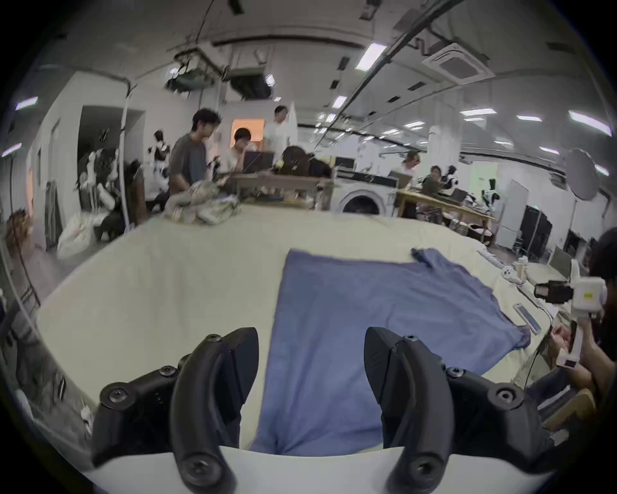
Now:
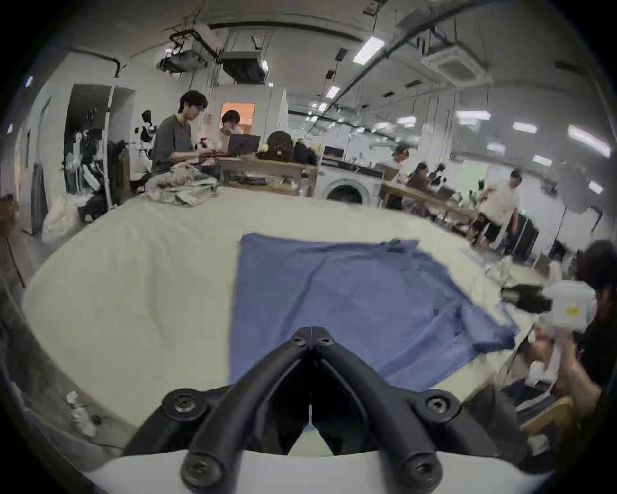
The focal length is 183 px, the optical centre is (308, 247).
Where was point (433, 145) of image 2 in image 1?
[442, 147]
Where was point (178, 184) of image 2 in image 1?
[198, 203]
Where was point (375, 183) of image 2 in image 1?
[389, 192]
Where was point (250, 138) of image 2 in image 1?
[264, 155]
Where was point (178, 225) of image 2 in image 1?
[202, 244]
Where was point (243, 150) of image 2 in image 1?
[258, 166]
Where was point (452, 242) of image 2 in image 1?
[471, 247]
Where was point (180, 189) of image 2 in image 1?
[201, 208]
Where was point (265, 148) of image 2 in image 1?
[280, 163]
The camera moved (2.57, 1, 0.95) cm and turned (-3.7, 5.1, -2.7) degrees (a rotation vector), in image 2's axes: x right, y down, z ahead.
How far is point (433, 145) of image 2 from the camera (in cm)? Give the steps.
Same point in image 1: (442, 147)
Lens distortion: too large to triangulate
Depth ~ 491.3 cm
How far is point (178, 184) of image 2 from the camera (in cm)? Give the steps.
Same point in image 1: (198, 203)
Lens distortion: too large to triangulate
Depth ~ 68.9 cm
